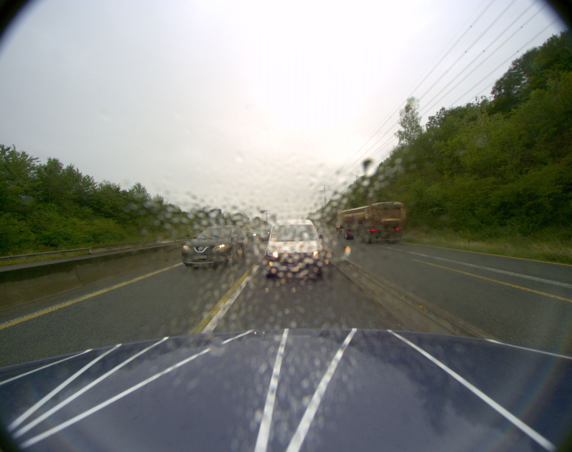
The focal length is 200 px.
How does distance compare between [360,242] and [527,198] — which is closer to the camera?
[527,198]

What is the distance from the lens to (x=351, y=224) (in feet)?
67.1

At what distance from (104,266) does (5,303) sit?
2.46 meters

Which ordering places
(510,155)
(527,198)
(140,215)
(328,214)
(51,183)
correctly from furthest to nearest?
(328,214)
(140,215)
(51,183)
(510,155)
(527,198)

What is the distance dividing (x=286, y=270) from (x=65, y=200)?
42.2 m

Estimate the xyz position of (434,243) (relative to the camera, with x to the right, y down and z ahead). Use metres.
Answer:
(9.76, 1.04, 13.28)

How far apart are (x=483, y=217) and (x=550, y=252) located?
16.6 ft

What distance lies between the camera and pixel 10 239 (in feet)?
64.9

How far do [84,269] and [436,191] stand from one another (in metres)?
22.9

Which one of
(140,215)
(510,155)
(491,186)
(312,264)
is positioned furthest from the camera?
(140,215)

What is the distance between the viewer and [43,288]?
4.99m

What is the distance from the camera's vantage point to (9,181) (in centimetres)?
2709

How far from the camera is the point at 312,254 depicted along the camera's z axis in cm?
564

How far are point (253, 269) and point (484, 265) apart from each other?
8.47 m

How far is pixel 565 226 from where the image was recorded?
9.58 meters

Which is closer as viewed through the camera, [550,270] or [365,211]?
[550,270]

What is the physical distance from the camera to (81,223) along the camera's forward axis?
28753mm

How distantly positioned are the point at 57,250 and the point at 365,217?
35341mm

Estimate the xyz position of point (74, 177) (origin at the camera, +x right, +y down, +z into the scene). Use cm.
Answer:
(-3607, -857, 3401)

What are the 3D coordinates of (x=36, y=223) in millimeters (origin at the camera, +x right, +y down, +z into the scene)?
(-30877, -586, 24698)

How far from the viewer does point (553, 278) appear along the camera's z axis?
18.0 feet

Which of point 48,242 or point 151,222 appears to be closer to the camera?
point 48,242

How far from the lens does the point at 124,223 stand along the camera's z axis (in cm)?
3975
